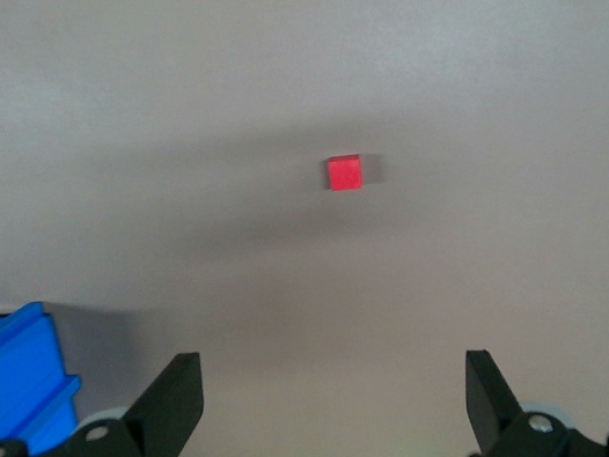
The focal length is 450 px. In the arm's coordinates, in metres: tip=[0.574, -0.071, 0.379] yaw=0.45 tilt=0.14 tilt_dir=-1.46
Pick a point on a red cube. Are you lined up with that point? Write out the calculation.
Red cube: at (344, 169)
Going straight down, the gripper lands at: (367, 164)
Offset right in the picture ≈ -0.025 m
Offset up in the picture ≈ -0.002 m
Picture right, in the arm's axes = (cos(yaw), sin(yaw)) = (cos(0.45), sin(0.45)) = (0.900, 0.435)
Picture up, in the arm's axes = (-sin(yaw), cos(yaw)) = (-0.435, 0.900)
Move = offset right × picture right + offset up × picture up = -0.025 × (0.900, 0.435) + (-0.002) × (-0.435, 0.900) = (-0.022, -0.013) m
New position = tip + move = (0.574, -0.071) + (-0.022, -0.013) = (0.552, -0.084) m
Length of the move = √((-0.022)² + (-0.013)²) = 0.026 m
Lined up (within 0.02 m)? 0.026 ≥ 0.02, so no
